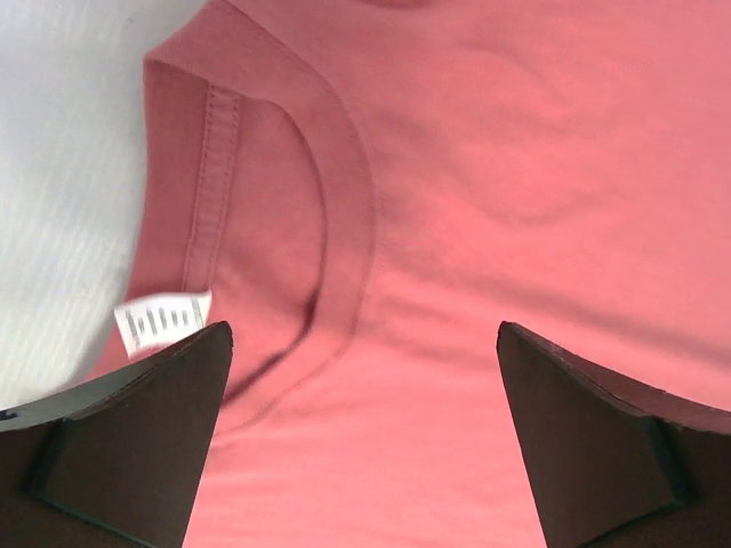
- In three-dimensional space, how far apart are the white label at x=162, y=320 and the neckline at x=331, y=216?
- 3.0 in
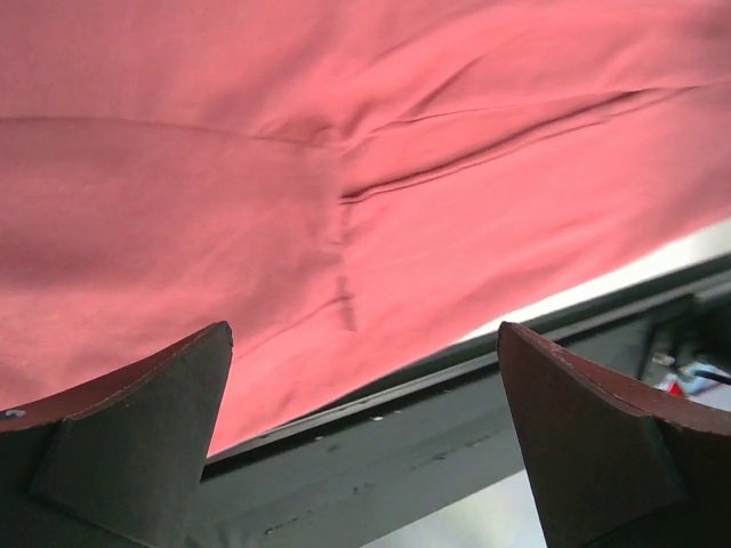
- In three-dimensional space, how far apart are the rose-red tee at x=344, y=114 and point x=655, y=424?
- 6.5 in
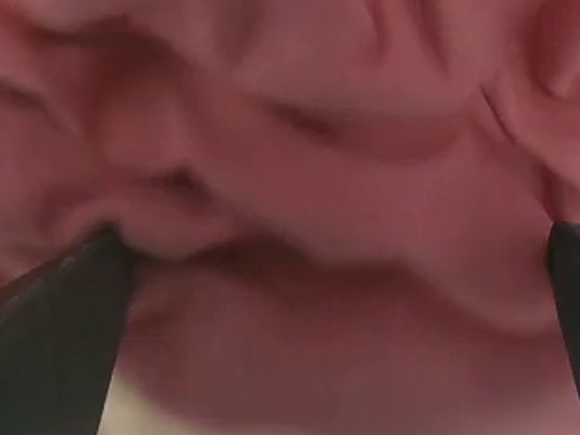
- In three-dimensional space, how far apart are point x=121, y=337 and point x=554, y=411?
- 3.5 in
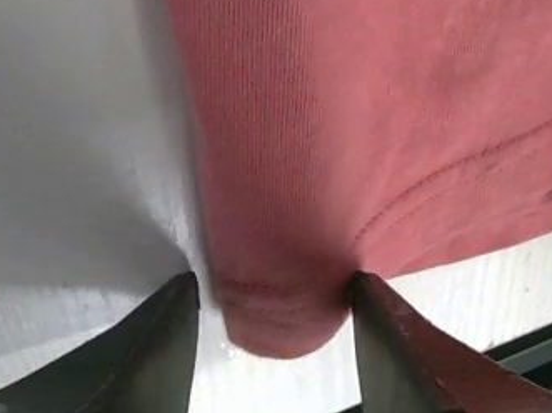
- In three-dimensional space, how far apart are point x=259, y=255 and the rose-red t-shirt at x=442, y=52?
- 2.3 in
